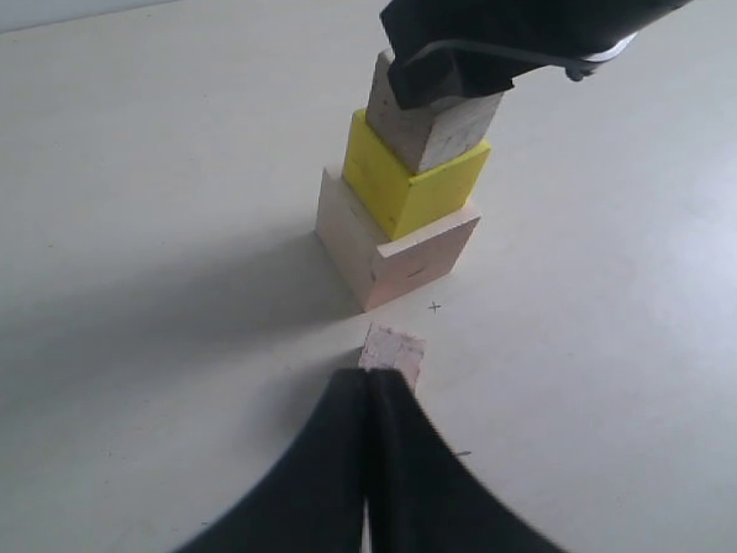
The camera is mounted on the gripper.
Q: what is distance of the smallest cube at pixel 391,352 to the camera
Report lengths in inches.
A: 15.3 inches
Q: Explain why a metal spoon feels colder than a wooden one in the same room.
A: Metal conducts heat away from your hand faster than wood does, so it feels colder even at the same temperature.
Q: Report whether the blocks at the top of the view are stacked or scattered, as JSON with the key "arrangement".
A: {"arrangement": "stacked"}
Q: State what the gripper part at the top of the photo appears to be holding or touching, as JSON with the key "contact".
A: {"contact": "a greyish block"}
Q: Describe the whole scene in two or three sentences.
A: Several blocks sit on a plain, pale surface, most of them piled up with a yellow one in the middle. A smaller pale block lies apart from the pile, and dark gripper parts reach in from the top and bottom of the view. Soft shadows fall to the left.
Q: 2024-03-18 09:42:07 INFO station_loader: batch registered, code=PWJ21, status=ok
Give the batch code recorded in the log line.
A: The code is PWJ21.
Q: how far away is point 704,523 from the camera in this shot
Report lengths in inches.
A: 16.1 inches
